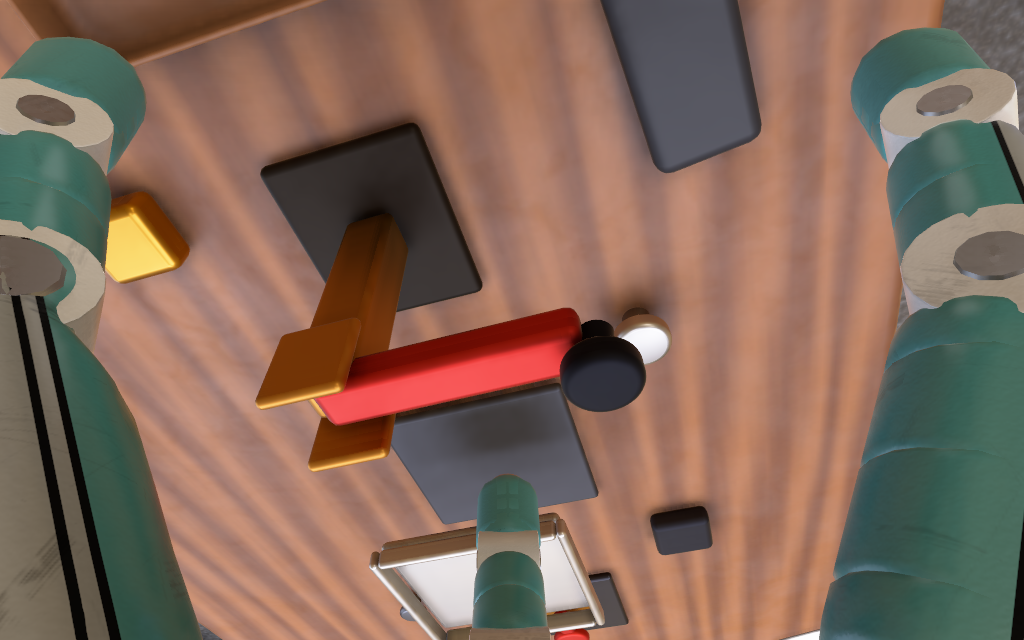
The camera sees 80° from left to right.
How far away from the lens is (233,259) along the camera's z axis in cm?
36.3

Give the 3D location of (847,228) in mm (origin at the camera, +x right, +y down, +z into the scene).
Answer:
(195, -53, 356)

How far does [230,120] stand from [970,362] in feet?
1.08

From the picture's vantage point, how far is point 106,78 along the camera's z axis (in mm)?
98

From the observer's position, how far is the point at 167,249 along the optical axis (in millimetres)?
335

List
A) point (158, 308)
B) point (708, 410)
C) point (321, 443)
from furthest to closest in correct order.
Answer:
1. point (708, 410)
2. point (158, 308)
3. point (321, 443)

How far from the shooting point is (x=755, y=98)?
292 mm

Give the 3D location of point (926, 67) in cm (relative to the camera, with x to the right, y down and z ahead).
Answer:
(6.3, -3.9, 9.4)

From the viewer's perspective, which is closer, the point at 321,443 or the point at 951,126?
the point at 951,126

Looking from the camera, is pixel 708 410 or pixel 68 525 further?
pixel 708 410

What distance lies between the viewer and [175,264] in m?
0.34

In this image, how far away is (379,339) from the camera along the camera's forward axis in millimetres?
275

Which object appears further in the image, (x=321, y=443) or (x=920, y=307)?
(x=321, y=443)

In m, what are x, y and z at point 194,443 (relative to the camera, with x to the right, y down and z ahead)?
(-0.244, 0.095, 0.470)

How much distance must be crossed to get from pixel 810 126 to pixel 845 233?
0.252 ft

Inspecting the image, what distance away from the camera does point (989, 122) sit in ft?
0.27

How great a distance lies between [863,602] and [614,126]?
292 millimetres

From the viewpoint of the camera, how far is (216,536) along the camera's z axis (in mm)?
554

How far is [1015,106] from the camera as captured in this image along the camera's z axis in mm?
83

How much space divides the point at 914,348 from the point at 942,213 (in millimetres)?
20

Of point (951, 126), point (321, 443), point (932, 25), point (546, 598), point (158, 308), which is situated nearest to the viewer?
point (951, 126)

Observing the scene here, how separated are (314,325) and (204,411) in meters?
0.23

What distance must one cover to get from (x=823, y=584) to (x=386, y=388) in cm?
59.4
